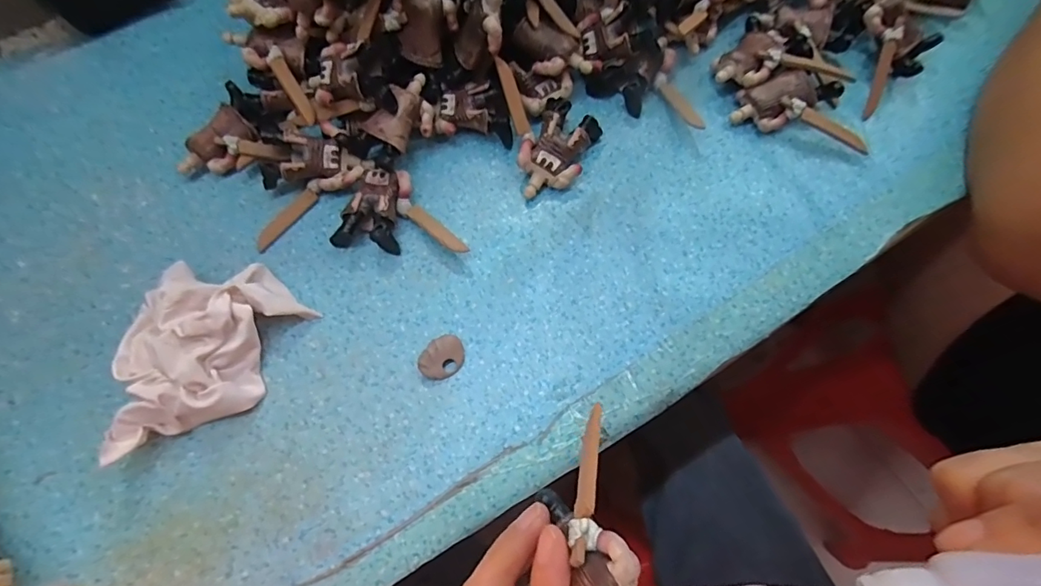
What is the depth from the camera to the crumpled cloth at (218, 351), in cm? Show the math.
Opposite edges: (252, 263), (109, 463)
Physical size parallel to the image plane ≈ 12.1 cm
Size in pixels = √((252 − 109)² + (463 − 263)²) = 246 px
Focal length ≈ 480 px
Distance from the camera = focal length × physical size ÷ size in pixels = 480 × 12.1 ÷ 246 = 23.6 cm
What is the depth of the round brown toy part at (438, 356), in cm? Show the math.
Opposite edges: (418, 358), (464, 358)
Physical size parallel to the image plane ≈ 2.4 cm
Size in pixels = 464 − 418 = 46 px
Distance from the camera = focal length × physical size ÷ size in pixels = 480 × 2.4 ÷ 46 = 25.0 cm
